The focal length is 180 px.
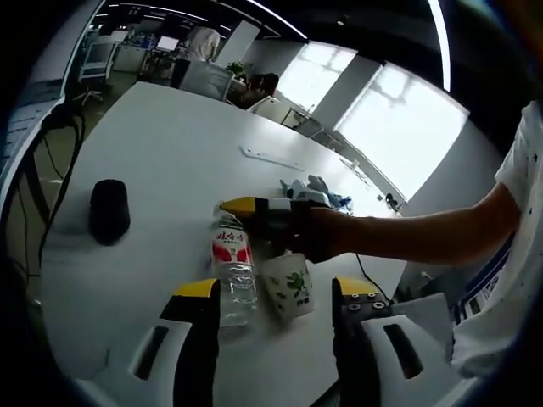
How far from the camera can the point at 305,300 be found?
19.5cm

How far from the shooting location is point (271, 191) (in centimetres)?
45.0

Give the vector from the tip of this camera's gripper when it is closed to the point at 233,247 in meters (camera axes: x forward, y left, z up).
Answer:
(0.076, 0.047, -0.002)

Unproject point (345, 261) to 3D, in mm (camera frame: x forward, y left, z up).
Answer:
(405, -173, -148)

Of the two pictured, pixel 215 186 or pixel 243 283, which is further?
pixel 215 186

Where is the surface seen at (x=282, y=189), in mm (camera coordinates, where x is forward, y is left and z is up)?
(487, -16, 35)

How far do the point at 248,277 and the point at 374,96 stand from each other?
328.3 centimetres

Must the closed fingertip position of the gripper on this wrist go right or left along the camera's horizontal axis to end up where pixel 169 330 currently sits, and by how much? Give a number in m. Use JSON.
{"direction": "left", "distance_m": 0.039}

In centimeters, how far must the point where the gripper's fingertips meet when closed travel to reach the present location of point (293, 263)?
10.5

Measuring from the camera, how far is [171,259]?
192 millimetres

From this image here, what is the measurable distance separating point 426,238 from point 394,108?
2897 millimetres

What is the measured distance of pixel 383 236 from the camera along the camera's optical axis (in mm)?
239

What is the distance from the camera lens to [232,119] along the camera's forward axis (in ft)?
2.341

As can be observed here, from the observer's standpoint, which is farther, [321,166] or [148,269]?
[321,166]

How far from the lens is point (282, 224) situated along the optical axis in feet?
0.825

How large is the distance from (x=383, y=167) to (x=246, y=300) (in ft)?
8.958

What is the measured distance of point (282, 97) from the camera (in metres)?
3.743

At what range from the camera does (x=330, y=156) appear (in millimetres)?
1375

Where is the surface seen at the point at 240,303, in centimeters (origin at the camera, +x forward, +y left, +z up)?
(16.6, 3.8, -10.8)

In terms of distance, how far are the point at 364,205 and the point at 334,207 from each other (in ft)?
1.504

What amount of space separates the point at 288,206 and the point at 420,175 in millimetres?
2569

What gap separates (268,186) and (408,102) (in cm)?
292.6

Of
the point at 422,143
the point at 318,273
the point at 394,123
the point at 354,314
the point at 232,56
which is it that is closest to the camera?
the point at 354,314

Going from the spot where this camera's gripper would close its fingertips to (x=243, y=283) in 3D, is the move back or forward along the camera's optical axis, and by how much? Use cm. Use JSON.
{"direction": "forward", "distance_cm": 5.4}

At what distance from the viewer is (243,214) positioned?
23.6 centimetres

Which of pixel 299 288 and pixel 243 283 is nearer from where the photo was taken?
pixel 243 283

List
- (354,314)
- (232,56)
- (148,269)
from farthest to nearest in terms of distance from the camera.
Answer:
(232,56) > (148,269) > (354,314)
